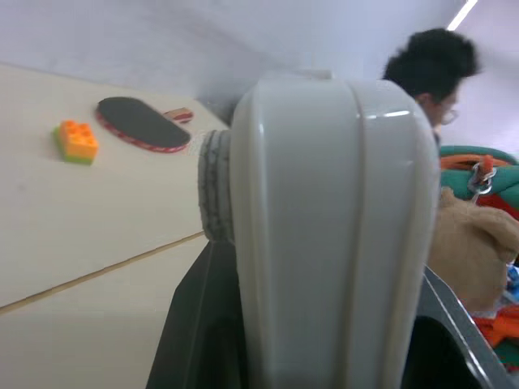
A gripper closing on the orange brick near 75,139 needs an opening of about 3.6cm.
